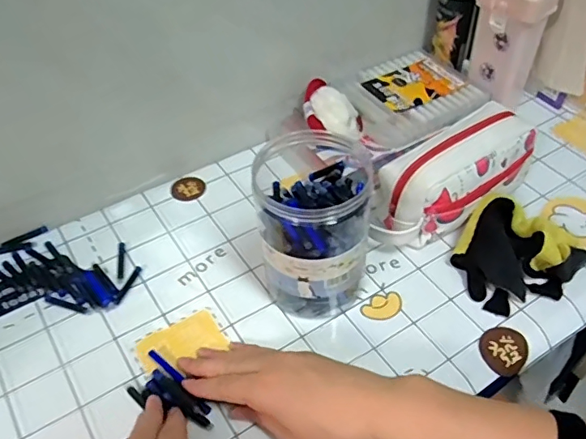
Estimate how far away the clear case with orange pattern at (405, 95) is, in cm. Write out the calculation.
Edge pixels: (366, 145), (480, 89)
Actual span: about 16.5 cm
Apparent span = sqrt((480 - 366)^2 + (145 - 89)^2) = 127 px
Focal length: about 510 px
Distance from the camera = focal length * actual span / apparent span = 510 * 16.5 / 127 = 66.3 cm
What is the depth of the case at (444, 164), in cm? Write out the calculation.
Edge pixels: (370, 231), (537, 130)
Actual span: about 21.3 cm
Apparent span = sqrt((537 - 370)^2 + (231 - 130)^2) = 195 px
Distance from the camera = focal length * actual span / apparent span = 510 * 21.3 / 195 = 55.7 cm
